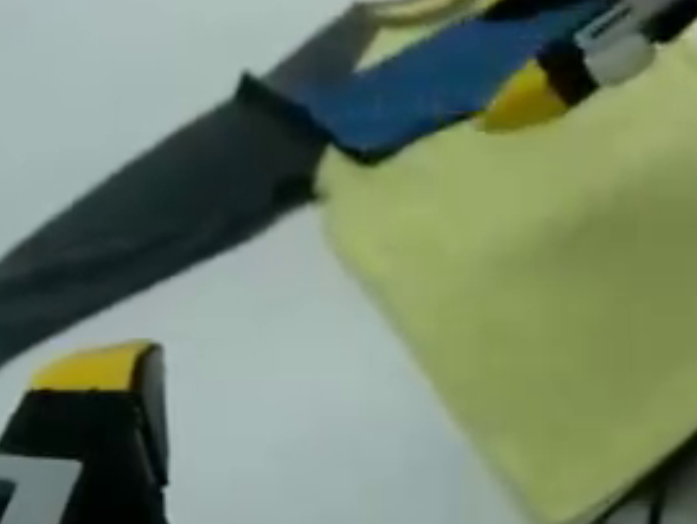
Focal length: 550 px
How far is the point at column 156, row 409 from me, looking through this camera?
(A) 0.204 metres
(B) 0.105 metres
(B) 0.105 metres
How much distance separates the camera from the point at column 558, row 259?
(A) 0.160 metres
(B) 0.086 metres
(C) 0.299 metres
(C) 0.299 metres
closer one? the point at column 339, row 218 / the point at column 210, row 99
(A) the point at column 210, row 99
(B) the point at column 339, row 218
(B) the point at column 339, row 218
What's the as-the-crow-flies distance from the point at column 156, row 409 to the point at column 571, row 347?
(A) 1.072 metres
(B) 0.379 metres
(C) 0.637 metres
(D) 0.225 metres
(D) 0.225 metres
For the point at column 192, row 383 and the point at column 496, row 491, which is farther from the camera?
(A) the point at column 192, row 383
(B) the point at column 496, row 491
(A) the point at column 192, row 383
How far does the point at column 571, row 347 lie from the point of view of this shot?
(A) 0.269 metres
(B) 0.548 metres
(A) 0.269 metres
